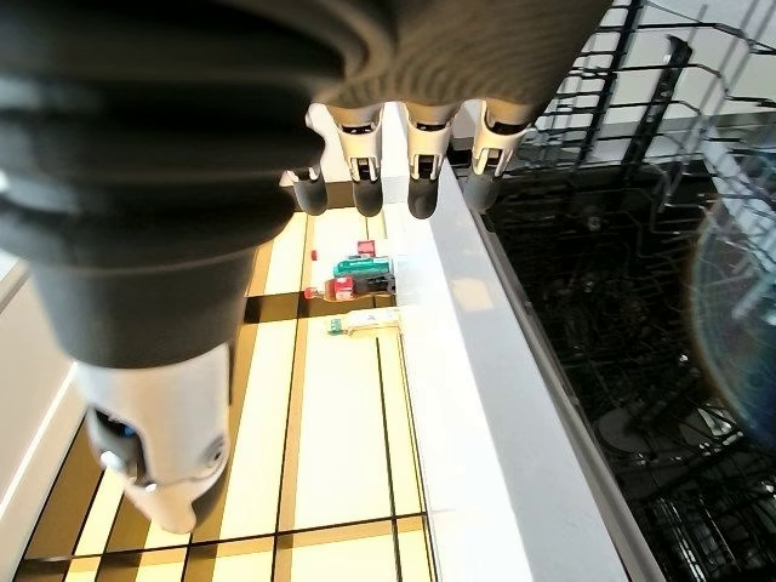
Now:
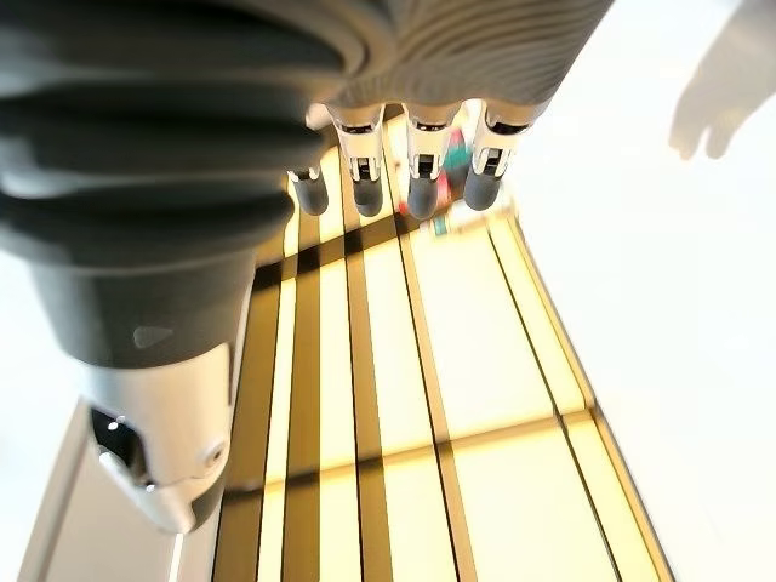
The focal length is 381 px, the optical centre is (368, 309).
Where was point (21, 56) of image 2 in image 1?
on the gripper
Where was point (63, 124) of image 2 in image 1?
on the gripper
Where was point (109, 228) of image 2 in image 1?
on the gripper
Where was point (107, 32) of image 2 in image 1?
on the gripper
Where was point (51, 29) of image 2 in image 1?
on the gripper
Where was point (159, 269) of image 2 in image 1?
on the gripper
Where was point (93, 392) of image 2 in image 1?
on the gripper
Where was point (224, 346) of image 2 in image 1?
on the gripper
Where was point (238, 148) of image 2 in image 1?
on the gripper
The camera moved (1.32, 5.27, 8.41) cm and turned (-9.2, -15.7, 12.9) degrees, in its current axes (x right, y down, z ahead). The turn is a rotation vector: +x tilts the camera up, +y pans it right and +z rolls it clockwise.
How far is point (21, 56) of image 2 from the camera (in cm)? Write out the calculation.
Same point in image 1: it moves with the camera, so can't triangulate
Depth by eye ~ 3.7 cm
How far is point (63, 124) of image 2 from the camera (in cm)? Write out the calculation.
Same point in image 1: it moves with the camera, so can't triangulate
Depth by eye ~ 4.2 cm
